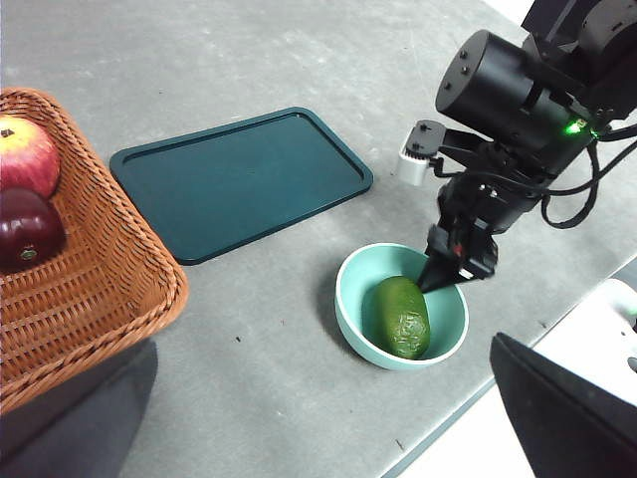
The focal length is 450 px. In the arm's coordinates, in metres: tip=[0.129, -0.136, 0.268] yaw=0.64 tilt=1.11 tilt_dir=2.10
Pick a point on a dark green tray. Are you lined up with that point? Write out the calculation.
Dark green tray: at (240, 179)
Going straight down, the gripper lands: below the image
Error right in the image ≈ -0.047 m
Error up in the image ≈ 0.324 m
Image right, in the arm's axes = (cos(yaw), sin(yaw)) = (cos(0.64), sin(0.64)) = (0.802, 0.597)
Image up, in the arm's axes = (-sin(yaw), cos(yaw)) = (-0.597, 0.802)
Move = error right · image right + error up · image up = -0.047 · (0.802, 0.597) + 0.324 · (-0.597, 0.802) = (-0.231, 0.232) m
Target = tip + move = (0.129, -0.136) + (-0.231, 0.232) = (-0.102, 0.096) m
Length of the move = √((-0.231)² + 0.232²) = 0.327 m
Lined up (within 0.02 m)? 0.327 ≥ 0.02, so no
